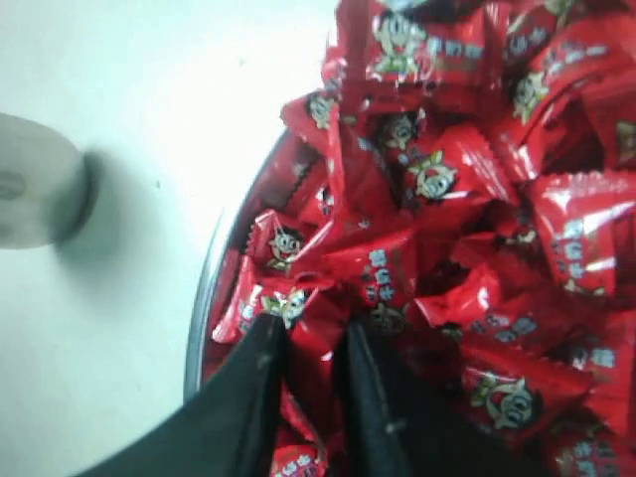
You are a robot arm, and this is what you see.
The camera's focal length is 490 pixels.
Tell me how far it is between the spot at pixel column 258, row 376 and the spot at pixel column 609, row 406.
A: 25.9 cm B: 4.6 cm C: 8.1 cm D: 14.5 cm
C
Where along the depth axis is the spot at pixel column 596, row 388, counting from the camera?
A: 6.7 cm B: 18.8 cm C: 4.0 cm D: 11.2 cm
D
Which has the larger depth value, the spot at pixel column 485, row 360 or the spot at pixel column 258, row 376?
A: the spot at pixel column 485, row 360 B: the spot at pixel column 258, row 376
A
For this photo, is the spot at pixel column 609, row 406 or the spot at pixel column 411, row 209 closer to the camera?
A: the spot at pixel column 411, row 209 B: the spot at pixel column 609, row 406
B
